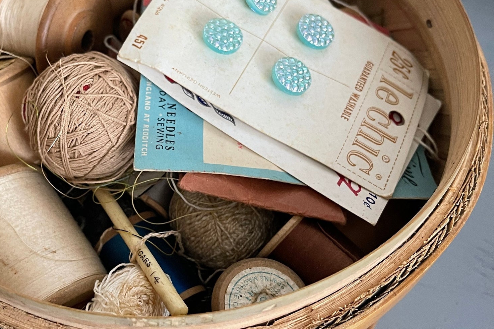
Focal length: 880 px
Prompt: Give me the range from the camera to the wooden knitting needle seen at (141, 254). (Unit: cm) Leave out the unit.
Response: 29.1

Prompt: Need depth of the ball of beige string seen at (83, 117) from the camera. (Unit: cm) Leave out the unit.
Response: 29.0

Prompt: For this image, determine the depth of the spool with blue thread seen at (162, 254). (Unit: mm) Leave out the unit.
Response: 311

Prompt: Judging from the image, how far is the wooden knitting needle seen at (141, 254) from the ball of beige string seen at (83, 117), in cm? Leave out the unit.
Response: 4.9

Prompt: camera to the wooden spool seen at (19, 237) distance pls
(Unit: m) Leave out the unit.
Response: 0.291

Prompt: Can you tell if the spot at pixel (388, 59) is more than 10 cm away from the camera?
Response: yes

